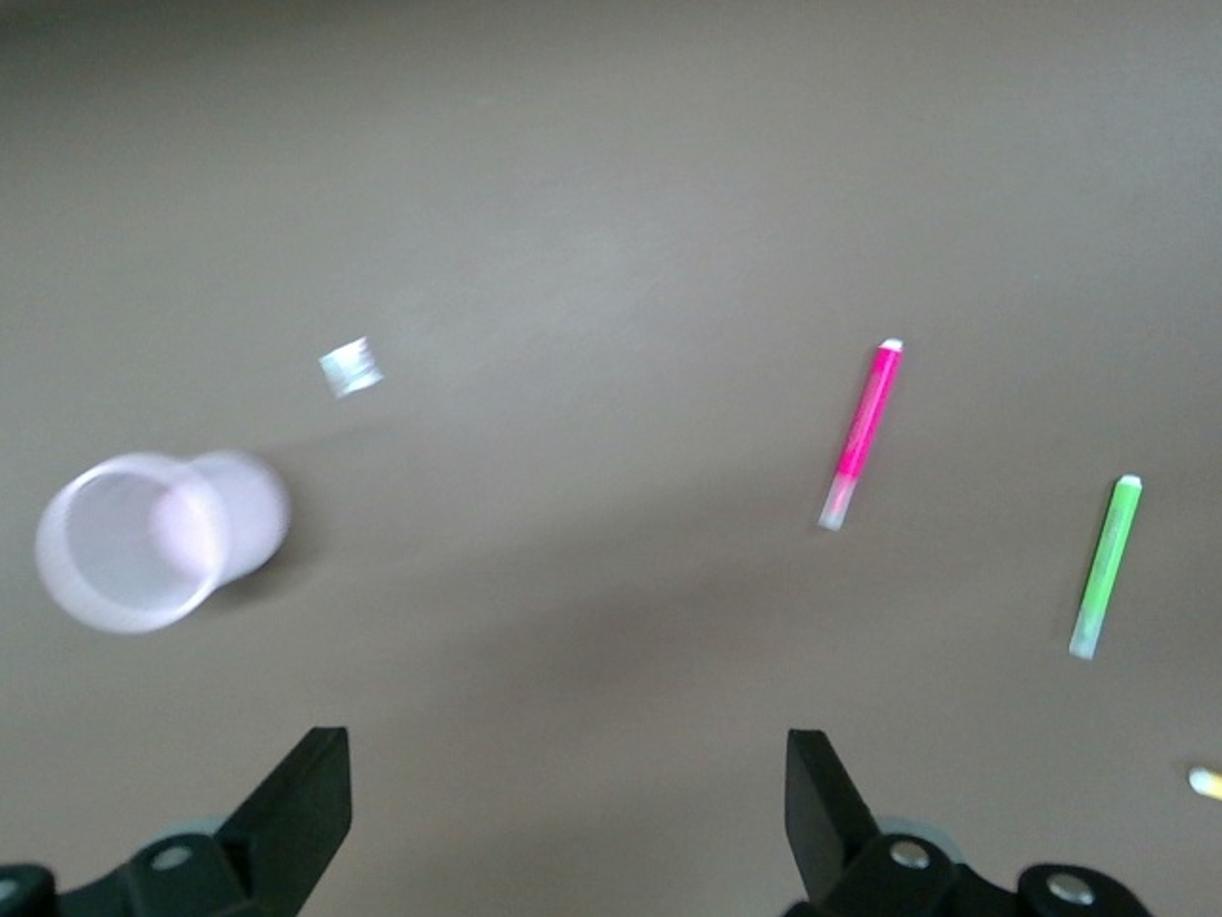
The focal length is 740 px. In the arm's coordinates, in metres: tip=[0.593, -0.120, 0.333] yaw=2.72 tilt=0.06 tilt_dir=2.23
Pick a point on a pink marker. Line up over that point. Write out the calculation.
Pink marker: pixel (884, 371)
Where the gripper would land: (577, 503)
Error right in the image: about 0.208 m
Error up in the image: about 0.083 m
Image right, in the arm's axes = (cos(yaw), sin(yaw)) = (cos(2.72), sin(2.72)) = (-0.912, 0.409)
Image up, in the arm's axes = (-sin(yaw), cos(yaw)) = (-0.409, -0.912)
Move = error right * image right + error up * image up = 0.208 * (-0.912, 0.409) + 0.083 * (-0.409, -0.912) = (-0.224, 0.009) m
Goal = tip + move = (0.593, -0.120) + (-0.224, 0.009) = (0.369, -0.111) m
Length of the move = sqrt((-0.224)^2 + 0.009^2) = 0.224 m
Lined up before moving (within 0.02 m)? 0.224 >= 0.02, so no
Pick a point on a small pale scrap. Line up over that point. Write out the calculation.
Small pale scrap: pixel (350, 367)
Where the gripper would land: (577, 503)
Error right in the image: about -0.145 m
Error up in the image: about 0.094 m
Image right, in the arm's axes = (cos(yaw), sin(yaw)) = (cos(2.72), sin(2.72)) = (-0.912, 0.409)
Image up, in the arm's axes = (-sin(yaw), cos(yaw)) = (-0.409, -0.912)
Move = error right * image right + error up * image up = -0.145 * (-0.912, 0.409) + 0.094 * (-0.409, -0.912) = (0.094, -0.145) m
Goal = tip + move = (0.593, -0.120) + (0.094, -0.145) = (0.687, -0.265) m
Length of the move = sqrt(0.094^2 + (-0.145)^2) = 0.173 m
Lined up before moving (within 0.02 m)? 0.173 >= 0.02, so no
